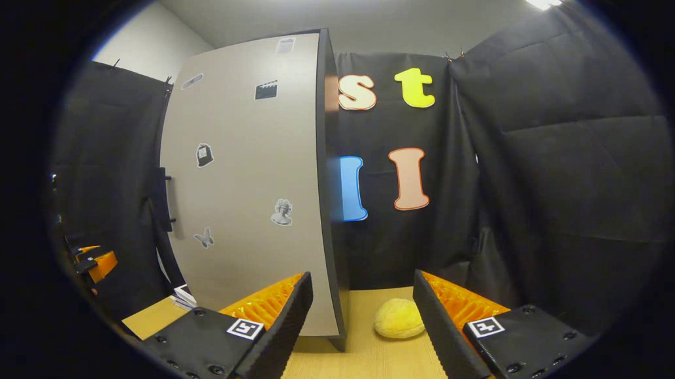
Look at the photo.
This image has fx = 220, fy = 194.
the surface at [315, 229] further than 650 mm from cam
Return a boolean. False
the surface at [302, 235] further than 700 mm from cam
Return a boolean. False
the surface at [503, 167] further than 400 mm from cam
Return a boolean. True
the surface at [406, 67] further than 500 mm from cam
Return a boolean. True
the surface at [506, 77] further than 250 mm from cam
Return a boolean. True
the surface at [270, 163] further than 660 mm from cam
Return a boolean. False
